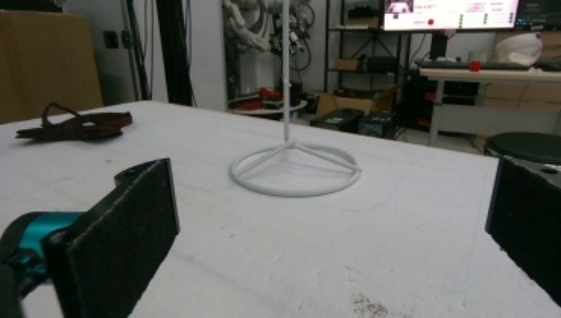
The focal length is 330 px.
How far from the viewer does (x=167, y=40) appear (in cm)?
146.1

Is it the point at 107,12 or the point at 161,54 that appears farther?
the point at 107,12

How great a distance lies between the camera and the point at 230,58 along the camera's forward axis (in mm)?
3293

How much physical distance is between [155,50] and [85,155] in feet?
4.554

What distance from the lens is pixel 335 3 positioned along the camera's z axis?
3.447 metres

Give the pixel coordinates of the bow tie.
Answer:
(76, 125)

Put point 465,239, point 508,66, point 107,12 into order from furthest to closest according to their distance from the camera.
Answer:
point 107,12
point 508,66
point 465,239

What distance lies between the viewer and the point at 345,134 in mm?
467

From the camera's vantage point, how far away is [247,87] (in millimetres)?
3542

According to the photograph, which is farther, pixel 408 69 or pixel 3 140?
pixel 408 69

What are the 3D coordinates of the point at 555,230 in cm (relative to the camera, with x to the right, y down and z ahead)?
(5.5, 1.4, 6.3)

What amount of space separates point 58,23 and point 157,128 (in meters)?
1.689

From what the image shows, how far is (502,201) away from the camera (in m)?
0.078

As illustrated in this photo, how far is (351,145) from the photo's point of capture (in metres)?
0.423

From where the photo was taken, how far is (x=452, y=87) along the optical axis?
2304 millimetres

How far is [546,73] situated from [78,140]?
1.532 metres

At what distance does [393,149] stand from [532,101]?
204.1 centimetres

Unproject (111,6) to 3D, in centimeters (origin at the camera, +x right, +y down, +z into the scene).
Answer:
(-108.7, -98.3, 217.1)
